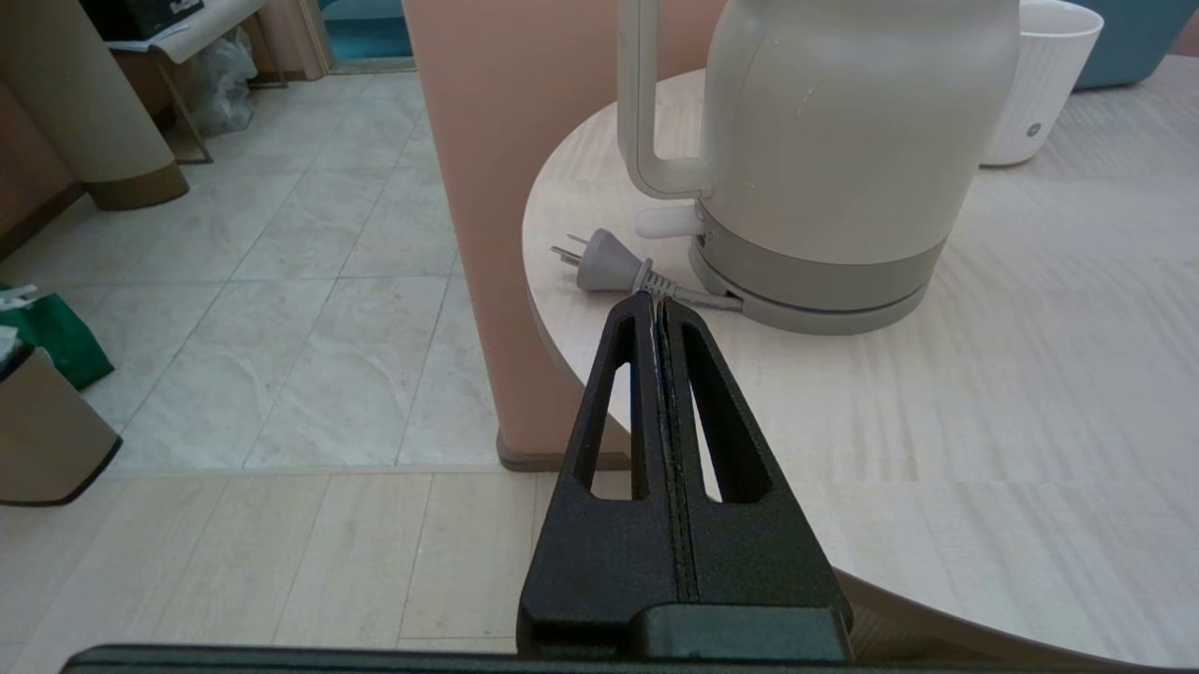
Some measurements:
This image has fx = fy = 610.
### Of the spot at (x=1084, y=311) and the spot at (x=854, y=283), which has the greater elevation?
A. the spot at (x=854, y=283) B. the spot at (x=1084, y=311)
A.

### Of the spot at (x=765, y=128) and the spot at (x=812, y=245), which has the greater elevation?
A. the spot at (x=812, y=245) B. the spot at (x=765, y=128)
B.

